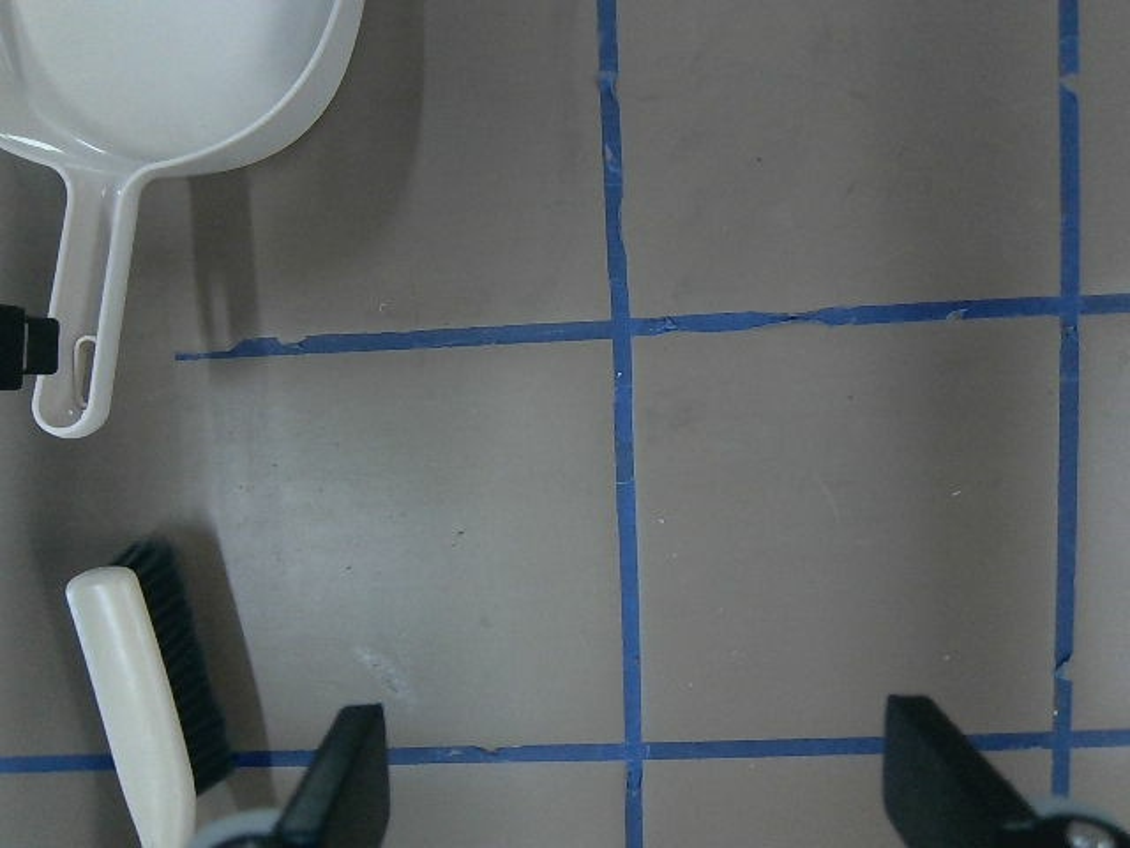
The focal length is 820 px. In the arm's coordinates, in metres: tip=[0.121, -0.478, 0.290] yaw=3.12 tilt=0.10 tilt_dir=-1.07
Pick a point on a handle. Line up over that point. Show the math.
Handle: at (96, 246)
Going straight down, the gripper lands at: (619, 514)
Error right in the picture ≈ -0.248 m
Error up in the picture ≈ 0.142 m
Picture right, in the arm's axes = (cos(yaw), sin(yaw)) = (cos(3.12), sin(3.12)) = (-1.000, 0.022)
Picture up, in the arm's axes = (-sin(yaw), cos(yaw)) = (-0.022, -1.000)
Move = error right · picture right + error up · picture up = -0.248 · (-1.000, 0.022) + 0.142 · (-0.022, -1.000) = (0.245, -0.147) m
Goal = tip + move = (0.121, -0.478) + (0.245, -0.147) = (0.366, -0.625) m
Length of the move = √(0.245² + (-0.147)²) = 0.286 m
Lined up already (within 0.02 m)? 0.286 ≥ 0.02, so no
